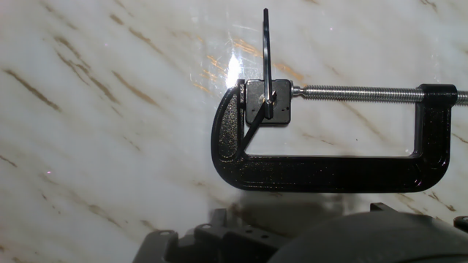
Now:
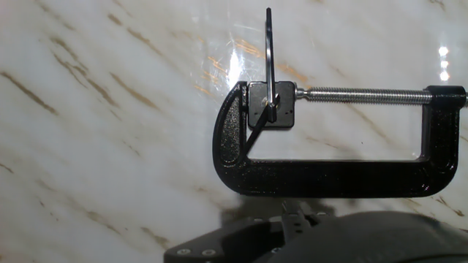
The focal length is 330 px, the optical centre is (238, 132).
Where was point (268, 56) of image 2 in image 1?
[265, 55]
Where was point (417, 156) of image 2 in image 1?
[410, 153]
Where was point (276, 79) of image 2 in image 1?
[273, 77]
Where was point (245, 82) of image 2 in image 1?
[243, 80]
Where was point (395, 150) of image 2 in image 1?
[389, 147]
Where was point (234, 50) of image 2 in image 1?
[233, 50]
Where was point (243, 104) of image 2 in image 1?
[241, 101]
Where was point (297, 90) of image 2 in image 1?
[293, 88]
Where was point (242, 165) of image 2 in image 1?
[239, 160]
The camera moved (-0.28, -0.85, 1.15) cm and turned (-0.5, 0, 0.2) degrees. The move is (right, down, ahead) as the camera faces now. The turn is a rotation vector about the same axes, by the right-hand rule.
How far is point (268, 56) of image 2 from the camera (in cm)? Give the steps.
Match in image 1: (265, 55)
Lens distortion: small
Corrected for the turn = (265, 55) rotated by (0.5, 0, -0.2) degrees = (265, 52)
Shift in y = 52 - 56 = -4 px, too small to triangulate
Depth by eye: about 40.0 cm
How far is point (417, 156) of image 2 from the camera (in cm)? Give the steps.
Match in image 1: (410, 153)
Lens distortion: small
Corrected for the turn = (410, 153) rotated by (0.5, 0, -0.2) degrees = (410, 150)
Shift in x = 410 - 417 = -7 px, too small to triangulate
Depth by eye: about 41.8 cm
